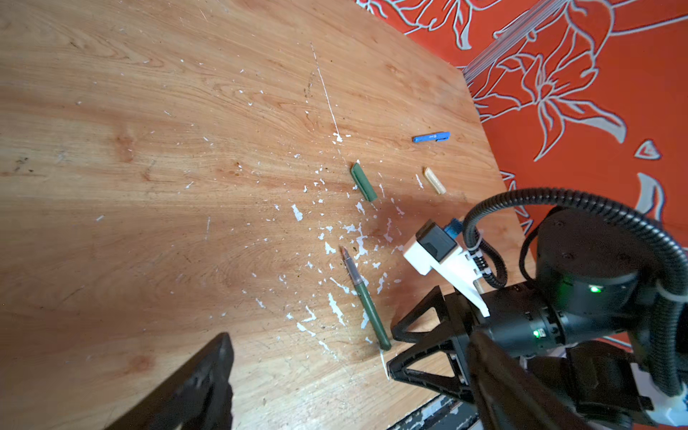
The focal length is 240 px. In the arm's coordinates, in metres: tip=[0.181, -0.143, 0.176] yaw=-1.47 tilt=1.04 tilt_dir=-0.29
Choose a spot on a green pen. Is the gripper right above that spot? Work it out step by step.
Green pen: at (359, 284)
Spot straight below the gripper: (246, 339)
Gap right in the picture ≈ 0.121 m
Gap up in the picture ≈ 0.053 m
Picture right, in the arm's axes = (cos(yaw), sin(yaw)) = (cos(-1.47), sin(-1.47)) = (0.101, -0.995)
Picture up, in the arm's axes = (-sin(yaw), cos(yaw)) = (0.995, 0.101)
Move = gap right × picture right + gap up × picture up = 0.121 × (0.101, -0.995) + 0.053 × (0.995, 0.101) = (0.065, -0.115) m
Target = tip + move = (0.181, -0.143) + (0.065, -0.115) = (0.246, -0.258) m
Distance to move = √(0.065² + (-0.115)²) = 0.132 m
Lined up (within 0.02 m)? 0.132 ≥ 0.02, so no
